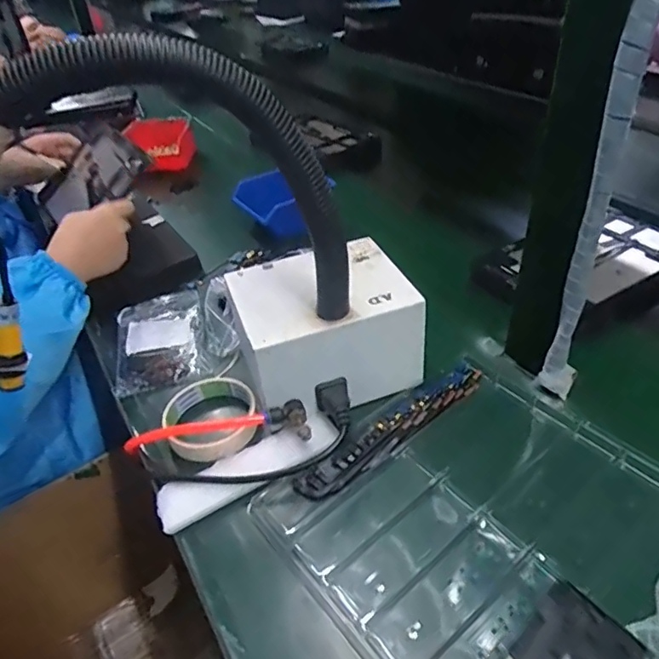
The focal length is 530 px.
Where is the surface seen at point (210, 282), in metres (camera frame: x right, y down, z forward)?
(-0.149, -0.059, 0.670)

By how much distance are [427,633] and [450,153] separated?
4.678 feet

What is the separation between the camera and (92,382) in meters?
0.679

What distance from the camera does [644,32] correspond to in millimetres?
321

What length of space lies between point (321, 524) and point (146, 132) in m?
0.907

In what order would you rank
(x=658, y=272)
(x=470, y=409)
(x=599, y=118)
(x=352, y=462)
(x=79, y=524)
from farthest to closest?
(x=79, y=524), (x=658, y=272), (x=470, y=409), (x=352, y=462), (x=599, y=118)

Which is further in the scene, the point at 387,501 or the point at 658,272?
the point at 658,272

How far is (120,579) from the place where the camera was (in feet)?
2.648

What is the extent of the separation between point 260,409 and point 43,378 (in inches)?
9.49

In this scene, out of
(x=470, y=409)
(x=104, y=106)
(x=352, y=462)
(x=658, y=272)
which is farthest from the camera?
(x=104, y=106)

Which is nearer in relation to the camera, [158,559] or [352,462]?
[352,462]

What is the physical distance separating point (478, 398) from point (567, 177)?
21.4 cm

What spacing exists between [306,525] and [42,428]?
1.523ft

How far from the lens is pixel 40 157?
82.5cm

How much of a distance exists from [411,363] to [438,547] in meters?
0.168

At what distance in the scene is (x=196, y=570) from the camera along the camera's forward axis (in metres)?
0.406

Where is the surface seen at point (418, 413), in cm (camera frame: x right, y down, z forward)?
(8.2, 7.8, 49.5)

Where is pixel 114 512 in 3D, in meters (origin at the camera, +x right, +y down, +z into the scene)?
(-0.309, 0.262, 0.767)

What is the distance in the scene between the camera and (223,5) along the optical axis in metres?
2.510

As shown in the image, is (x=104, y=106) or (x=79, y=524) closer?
(x=79, y=524)

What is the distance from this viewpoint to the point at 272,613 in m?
0.372

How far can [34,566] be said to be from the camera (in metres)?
0.690

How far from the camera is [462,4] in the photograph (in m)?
1.267
